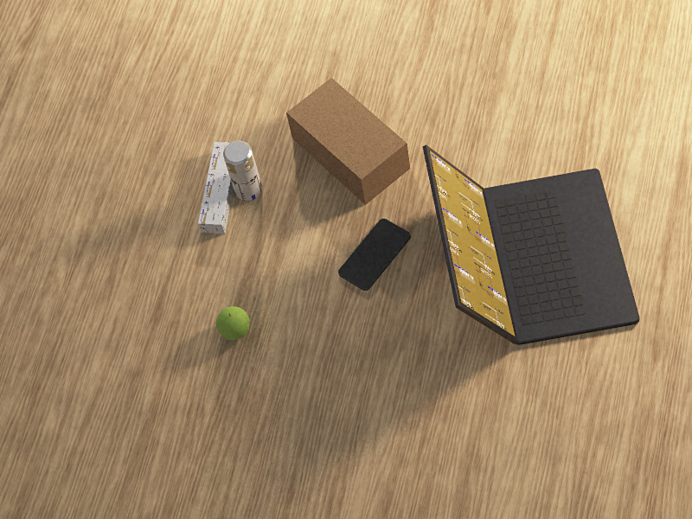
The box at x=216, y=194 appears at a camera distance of 2.95 m.
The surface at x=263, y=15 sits 3.19 m from the camera.
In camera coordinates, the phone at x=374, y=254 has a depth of 2.88 m.
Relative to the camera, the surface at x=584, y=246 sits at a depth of 2.83 m.
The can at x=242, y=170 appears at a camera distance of 2.88 m.
